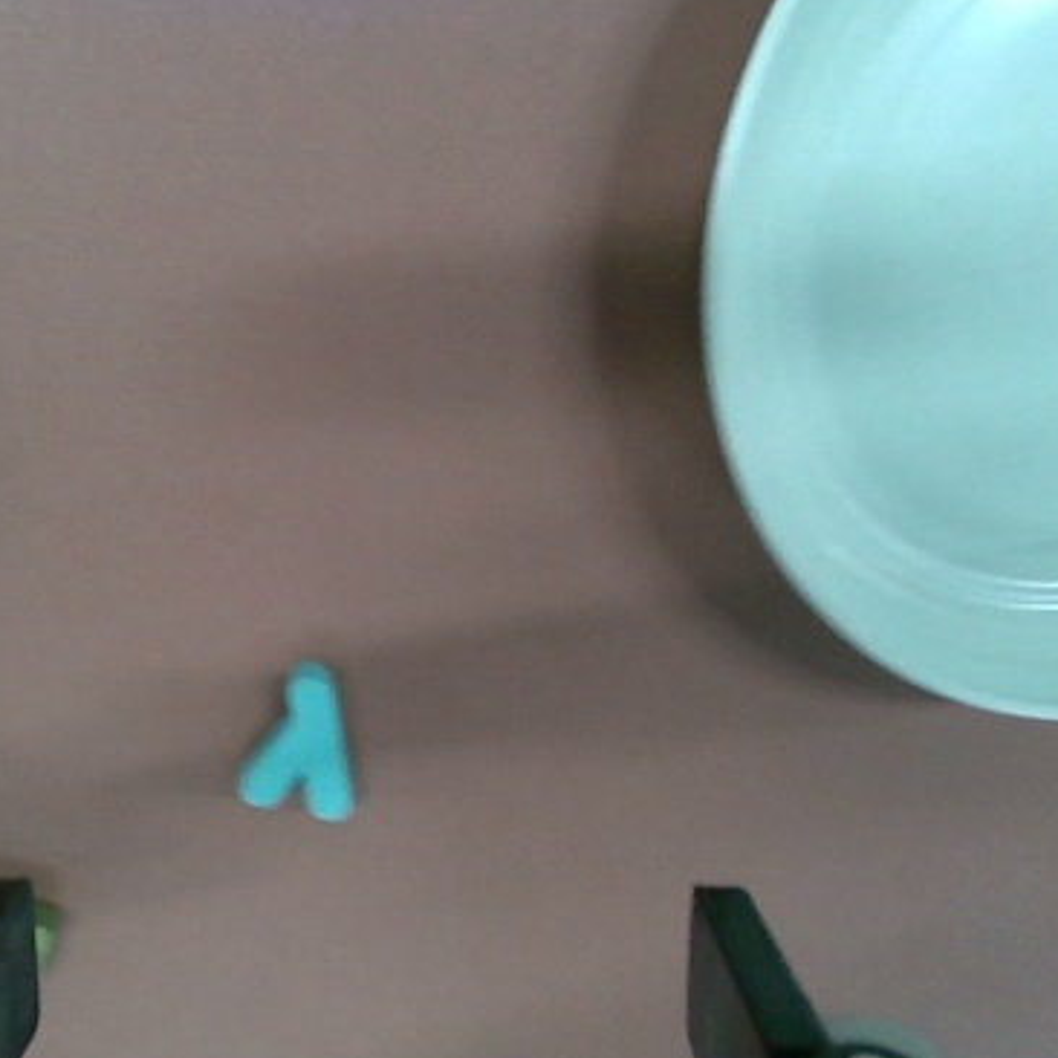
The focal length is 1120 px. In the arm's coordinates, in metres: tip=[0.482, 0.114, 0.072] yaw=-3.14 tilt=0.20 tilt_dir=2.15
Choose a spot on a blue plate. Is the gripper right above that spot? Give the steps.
Blue plate: pixel (1033, 281)
Spot straight below the gripper: (349, 675)
Error right in the picture ≈ 0.142 m
Error up in the picture ≈ 0.082 m
Picture right, in the arm's axes = (cos(yaw), sin(yaw)) = (cos(-3.14), sin(-3.14)) = (-1.000, -0.002)
Picture up, in the arm's axes = (-sin(yaw), cos(yaw)) = (0.002, -1.000)
Move = error right × picture right + error up × picture up = 0.142 × (-1.000, -0.002) + 0.082 × (0.002, -1.000) = (-0.142, -0.082) m
Target = tip + move = (0.482, 0.114) + (-0.142, -0.082) = (0.340, 0.032) m
Distance to move = √((-0.142)² + (-0.082)²) = 0.164 m
Lined up (within 0.02 m)? 0.164 ≥ 0.02, so no
